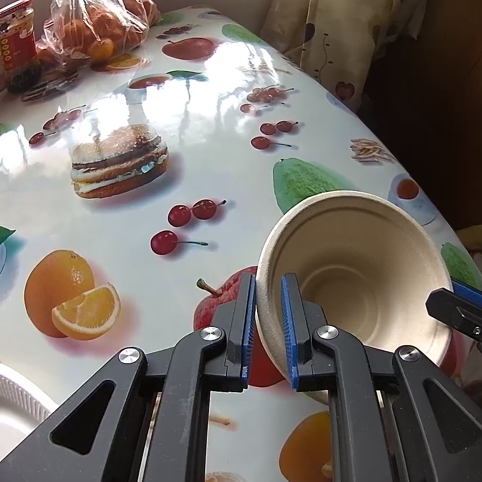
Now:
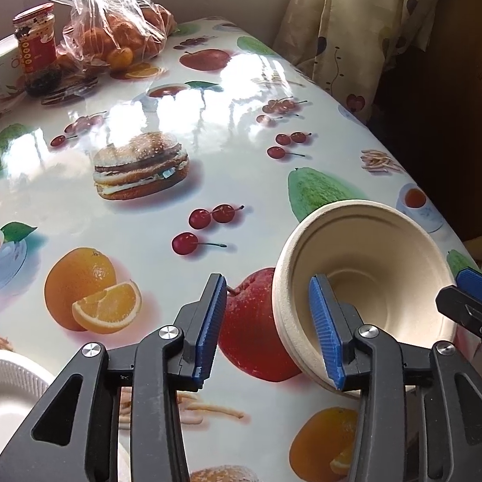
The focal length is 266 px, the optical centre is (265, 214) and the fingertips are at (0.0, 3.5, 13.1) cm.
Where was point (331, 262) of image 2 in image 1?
[316, 259]
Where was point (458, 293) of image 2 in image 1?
[450, 296]
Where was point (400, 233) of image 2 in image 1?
[391, 225]
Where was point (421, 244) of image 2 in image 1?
[414, 238]
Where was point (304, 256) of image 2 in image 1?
[286, 253]
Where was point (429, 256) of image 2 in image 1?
[423, 251]
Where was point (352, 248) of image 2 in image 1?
[339, 243]
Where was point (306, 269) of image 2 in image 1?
[288, 266]
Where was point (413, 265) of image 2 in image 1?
[405, 261]
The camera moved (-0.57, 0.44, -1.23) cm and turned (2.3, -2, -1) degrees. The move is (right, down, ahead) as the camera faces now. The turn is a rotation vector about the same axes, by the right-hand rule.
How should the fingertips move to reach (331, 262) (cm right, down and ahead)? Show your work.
Match in image 1: (316, 259)
Lens distortion: small
Corrected for the turn = (316, 259) rotated by (-2.3, 2, 1) degrees = (325, 271)
Parallax in y = 271 - 262 = 9 px, too small to triangulate
Depth ≈ 18.7 cm
Right of the camera ≈ 4.8 cm
Down from the camera ≈ 3.5 cm
From the fingertips = (right, down, depth) - fingertips = (4.8, 3.5, 18.7) - (0.0, 3.5, 13.1) = (4.8, 0.0, 5.6) cm
Would the fingertips close on that exact spot? no
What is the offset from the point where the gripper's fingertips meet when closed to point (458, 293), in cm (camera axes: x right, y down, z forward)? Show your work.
Match in image 1: (450, 296)
Lens distortion: significant, but it mostly cancels in the depth
Corrected for the turn = (450, 296) rotated by (-2.3, 2, 1) degrees = (465, 314)
Parallax in y = 314 - 293 = 21 px
Pixels from centre = 314 - 214 = 100 px
Depth = (focal length · move down - pixels from centre · move ahead) / parallax = (266 · 0.44 - 100 · (-1.23)) / 21 = (117.04 - (-123)) / 21 = 240.04 / 21 = 11.4 cm
Right of the camera ≈ 10.7 cm
Down from the camera ≈ 4.4 cm
From the fingertips = (right, down, depth) - fingertips = (10.7, 4.4, 11.4) - (0.0, 3.5, 13.1) = (10.7, 0.9, -1.7) cm
Would the fingertips close on that exact spot? no
